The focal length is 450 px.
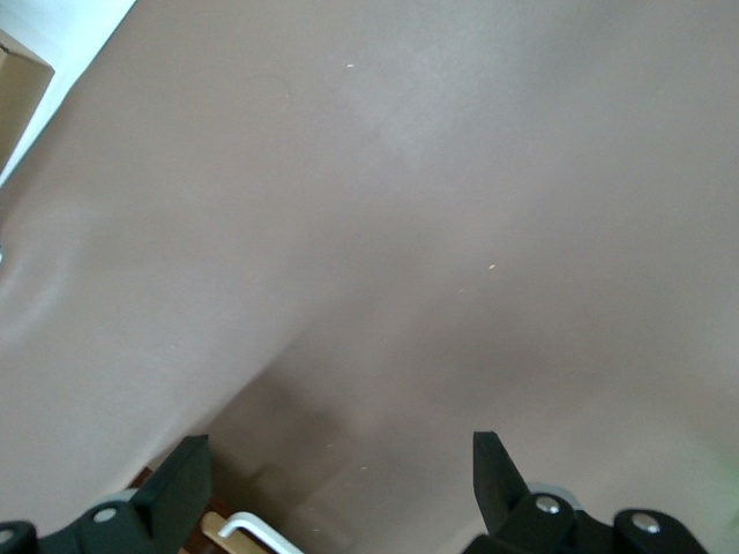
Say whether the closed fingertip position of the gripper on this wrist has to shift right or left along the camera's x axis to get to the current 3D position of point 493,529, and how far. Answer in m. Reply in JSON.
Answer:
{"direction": "right", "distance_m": 0.035}

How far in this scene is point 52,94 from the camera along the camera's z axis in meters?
0.489

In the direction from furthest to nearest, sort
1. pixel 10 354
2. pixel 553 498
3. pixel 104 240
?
1. pixel 10 354
2. pixel 104 240
3. pixel 553 498

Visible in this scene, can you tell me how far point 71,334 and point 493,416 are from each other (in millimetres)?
548

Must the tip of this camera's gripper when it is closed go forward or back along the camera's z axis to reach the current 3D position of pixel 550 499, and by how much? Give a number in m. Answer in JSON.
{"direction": "back", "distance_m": 0.061}

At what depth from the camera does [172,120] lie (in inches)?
19.66

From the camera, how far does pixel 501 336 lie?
0.549 metres

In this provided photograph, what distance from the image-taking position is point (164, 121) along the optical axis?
50.0 centimetres

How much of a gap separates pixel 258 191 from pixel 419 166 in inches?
7.38

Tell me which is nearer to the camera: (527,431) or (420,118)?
(420,118)

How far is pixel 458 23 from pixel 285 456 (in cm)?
56.3

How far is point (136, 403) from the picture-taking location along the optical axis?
1.903 ft

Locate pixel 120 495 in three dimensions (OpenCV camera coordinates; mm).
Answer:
(-340, 293, 598)

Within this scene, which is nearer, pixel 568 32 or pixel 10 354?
pixel 568 32

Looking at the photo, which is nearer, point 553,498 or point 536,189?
point 553,498

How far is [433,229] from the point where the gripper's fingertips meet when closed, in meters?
0.384

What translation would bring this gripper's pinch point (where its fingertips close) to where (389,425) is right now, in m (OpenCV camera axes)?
(0.033, 0.131, 0.417)

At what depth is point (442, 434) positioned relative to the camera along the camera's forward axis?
582 millimetres

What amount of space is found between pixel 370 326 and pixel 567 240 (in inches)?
10.00

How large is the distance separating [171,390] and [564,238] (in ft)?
1.716

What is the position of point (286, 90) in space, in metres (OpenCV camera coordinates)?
(-0.094, -0.207, 0.489)

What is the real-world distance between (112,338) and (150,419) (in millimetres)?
118

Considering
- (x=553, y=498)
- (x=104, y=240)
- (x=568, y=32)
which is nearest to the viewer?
(x=553, y=498)

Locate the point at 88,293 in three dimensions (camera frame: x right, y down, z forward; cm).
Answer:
(-35.2, 1.8, 54.9)

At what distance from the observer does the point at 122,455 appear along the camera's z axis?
0.599 metres

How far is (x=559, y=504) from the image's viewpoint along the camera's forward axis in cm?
10.1

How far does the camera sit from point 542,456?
58.5cm
